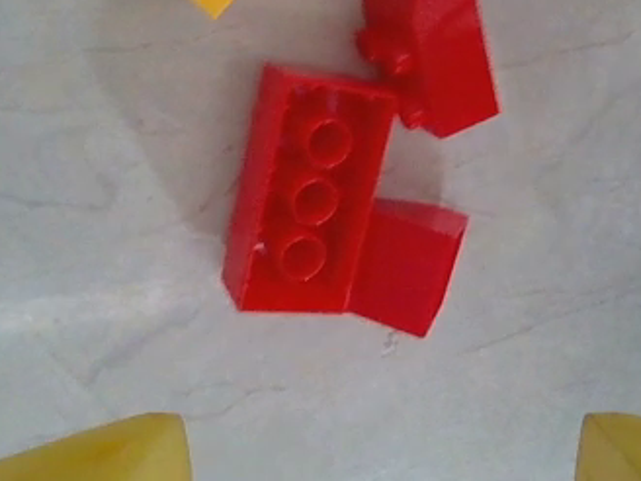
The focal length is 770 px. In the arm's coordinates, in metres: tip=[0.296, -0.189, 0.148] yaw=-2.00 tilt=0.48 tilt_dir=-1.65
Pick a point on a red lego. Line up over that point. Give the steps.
Red lego: at (421, 38)
Spot straight below the gripper: (167, 168)
Error right in the picture ≈ 0.058 m
Error up in the picture ≈ 0.034 m
Picture right, in the arm's axes = (cos(yaw), sin(yaw)) = (cos(-2.00), sin(-2.00)) = (-0.416, -0.909)
Picture up, in the arm's axes = (-sin(yaw), cos(yaw)) = (0.909, -0.416)
Move = error right · picture right + error up · picture up = 0.058 · (-0.416, -0.909) + 0.034 · (0.909, -0.416) = (0.007, -0.067) m
New position = tip + move = (0.296, -0.189) + (0.007, -0.067) = (0.303, -0.256) m
Distance to move = √(0.007² + (-0.067)²) = 0.067 m
Lined up before the move (within 0.02 m)? 0.067 ≥ 0.02, so no
